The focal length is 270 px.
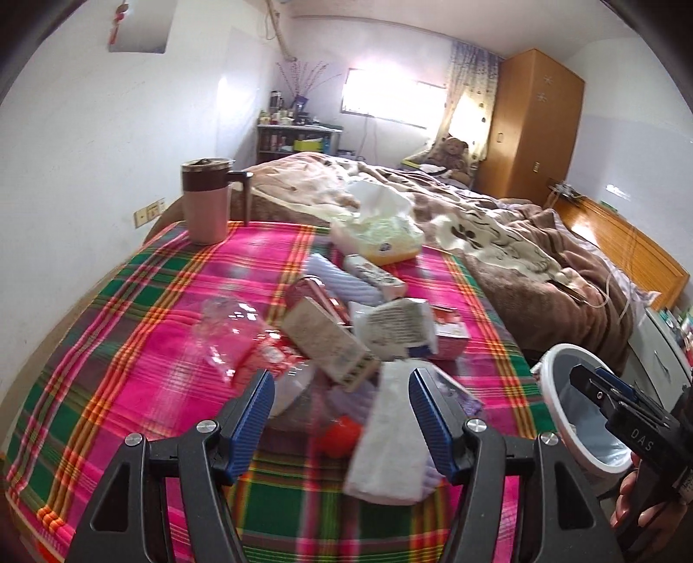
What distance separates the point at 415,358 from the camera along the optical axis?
0.198 m

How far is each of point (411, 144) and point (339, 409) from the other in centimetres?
279.7

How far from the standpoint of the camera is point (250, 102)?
166.7 cm

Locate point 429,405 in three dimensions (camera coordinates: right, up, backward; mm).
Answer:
(32, -38, -90)

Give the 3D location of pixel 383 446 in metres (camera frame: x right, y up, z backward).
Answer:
(0.023, -0.084, -0.141)

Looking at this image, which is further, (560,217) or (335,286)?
(560,217)

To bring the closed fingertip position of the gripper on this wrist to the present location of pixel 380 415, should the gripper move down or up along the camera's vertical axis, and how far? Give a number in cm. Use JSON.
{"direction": "down", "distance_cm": 3.4}

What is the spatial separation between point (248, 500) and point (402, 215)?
17.34 inches

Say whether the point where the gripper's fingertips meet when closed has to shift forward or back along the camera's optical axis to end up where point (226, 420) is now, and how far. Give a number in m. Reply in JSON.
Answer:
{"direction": "back", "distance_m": 0.052}

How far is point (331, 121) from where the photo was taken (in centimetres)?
224.6

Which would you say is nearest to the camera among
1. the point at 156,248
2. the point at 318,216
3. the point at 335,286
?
the point at 335,286

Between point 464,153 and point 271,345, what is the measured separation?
275.0 centimetres

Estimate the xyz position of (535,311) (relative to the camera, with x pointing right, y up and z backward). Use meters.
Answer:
(0.511, -0.020, -0.576)

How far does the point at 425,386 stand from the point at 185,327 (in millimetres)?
248

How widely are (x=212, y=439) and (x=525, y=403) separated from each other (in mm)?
301

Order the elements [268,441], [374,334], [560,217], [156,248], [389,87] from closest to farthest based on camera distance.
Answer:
[268,441]
[374,334]
[156,248]
[560,217]
[389,87]

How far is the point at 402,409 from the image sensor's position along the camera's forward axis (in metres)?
0.158

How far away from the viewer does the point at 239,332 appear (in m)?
0.187

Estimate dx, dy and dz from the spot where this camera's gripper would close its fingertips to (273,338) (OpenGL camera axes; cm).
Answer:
(-5.0, 1.0, -5.4)

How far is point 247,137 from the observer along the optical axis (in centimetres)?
185.6

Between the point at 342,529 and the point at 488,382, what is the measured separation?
21.1 cm

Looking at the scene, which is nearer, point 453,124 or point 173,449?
point 173,449

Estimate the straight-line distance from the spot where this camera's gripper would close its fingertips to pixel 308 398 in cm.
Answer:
5.1

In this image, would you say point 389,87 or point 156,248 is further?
point 389,87

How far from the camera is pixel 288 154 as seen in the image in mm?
2138

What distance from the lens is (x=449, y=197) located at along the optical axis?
1278 millimetres

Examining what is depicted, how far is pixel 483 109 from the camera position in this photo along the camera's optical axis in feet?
5.956
